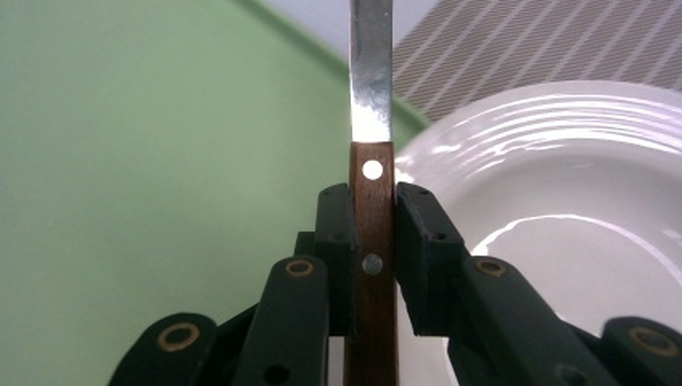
Operator: Depth to pixel 373,110, please. Report lengths in centimetres.
Robot: 9.7 cm.
Operator: What's the depth to pixel 534,76 in centimetres?
Robot: 18.7 cm.
Operator: distance camera pixel 378,61
Report lengths in centimetres.
Robot: 9.7 cm.
Operator: Measured from the camera, is pixel 198,142 farther than pixel 303,246? Write 1 for yes and 0 for no.
Robot: 1
Operator: Checking: how far is pixel 534,76 from pixel 373,110 in centimetres?
Robot: 13.8 cm.
